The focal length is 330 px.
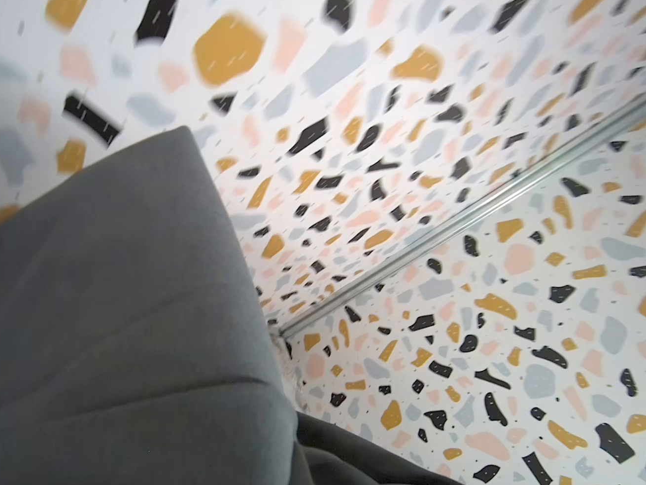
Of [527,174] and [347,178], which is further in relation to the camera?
[527,174]

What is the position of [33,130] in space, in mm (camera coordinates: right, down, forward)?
(-257, -94, 262)

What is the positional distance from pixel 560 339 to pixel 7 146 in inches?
35.51

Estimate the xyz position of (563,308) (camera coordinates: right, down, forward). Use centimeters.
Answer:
(45.4, 12.6, 73.5)

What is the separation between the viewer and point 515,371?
72.6cm

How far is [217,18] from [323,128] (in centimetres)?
17.9

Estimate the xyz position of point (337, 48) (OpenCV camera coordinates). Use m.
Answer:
(0.009, -0.181, 0.363)

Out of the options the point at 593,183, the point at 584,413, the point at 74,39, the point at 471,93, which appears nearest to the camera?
the point at 74,39

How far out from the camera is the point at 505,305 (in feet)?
2.509

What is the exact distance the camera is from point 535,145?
0.729 meters

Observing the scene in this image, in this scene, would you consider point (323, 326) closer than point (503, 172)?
No

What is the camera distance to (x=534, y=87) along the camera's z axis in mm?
583

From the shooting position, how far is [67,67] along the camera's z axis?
0.807 feet

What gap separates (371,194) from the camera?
596 mm

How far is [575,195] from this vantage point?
0.777 m

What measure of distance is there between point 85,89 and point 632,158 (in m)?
0.916

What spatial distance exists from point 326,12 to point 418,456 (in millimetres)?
766

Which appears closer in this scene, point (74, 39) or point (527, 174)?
point (74, 39)

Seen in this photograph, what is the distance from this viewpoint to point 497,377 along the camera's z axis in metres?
0.731

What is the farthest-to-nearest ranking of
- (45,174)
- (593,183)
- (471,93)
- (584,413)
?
(593,183)
(584,413)
(471,93)
(45,174)

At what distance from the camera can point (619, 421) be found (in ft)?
2.172

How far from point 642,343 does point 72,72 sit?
36.35 inches

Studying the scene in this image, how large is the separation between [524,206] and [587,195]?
0.327 ft
